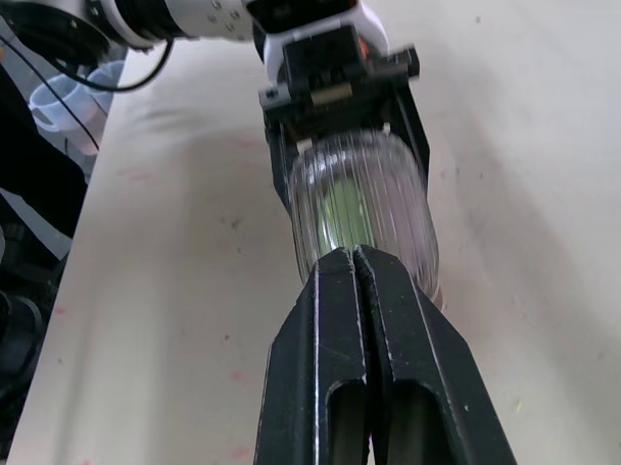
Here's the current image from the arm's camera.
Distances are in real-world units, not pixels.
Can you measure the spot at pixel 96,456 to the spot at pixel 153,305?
around 8.3 cm

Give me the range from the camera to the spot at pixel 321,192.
around 13.6 cm

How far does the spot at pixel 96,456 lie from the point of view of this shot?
around 19.7 cm

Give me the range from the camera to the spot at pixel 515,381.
around 17.8 cm

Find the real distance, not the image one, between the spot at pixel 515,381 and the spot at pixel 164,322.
around 18.8 cm

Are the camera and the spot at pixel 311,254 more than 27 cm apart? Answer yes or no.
no

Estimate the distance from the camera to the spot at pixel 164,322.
around 23.3 cm

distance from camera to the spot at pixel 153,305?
around 24.2 cm

